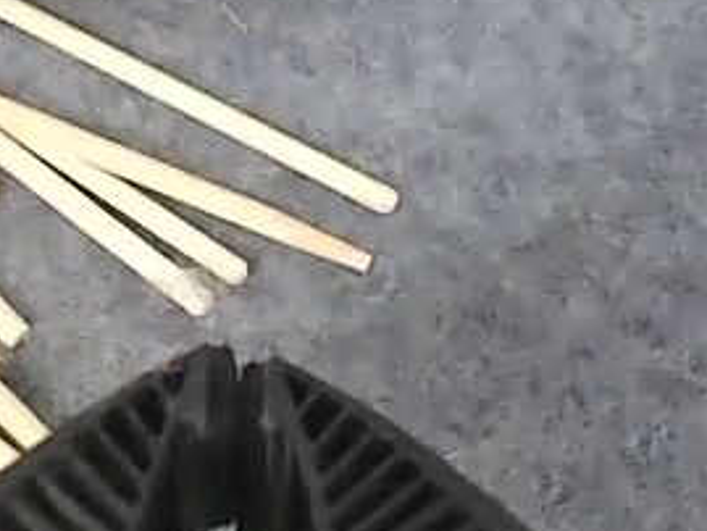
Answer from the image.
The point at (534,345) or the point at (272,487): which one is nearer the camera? Of the point at (534,345) and the point at (272,487), the shallower in depth is the point at (272,487).
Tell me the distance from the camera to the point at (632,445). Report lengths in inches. The camera sees the point at (632,445) at a depth of 8.8 in.
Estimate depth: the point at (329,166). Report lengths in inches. The point at (329,166) appears at a camera distance of 9.1 in.
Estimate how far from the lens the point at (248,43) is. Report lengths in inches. The depth of the point at (248,43) is 9.6 in.
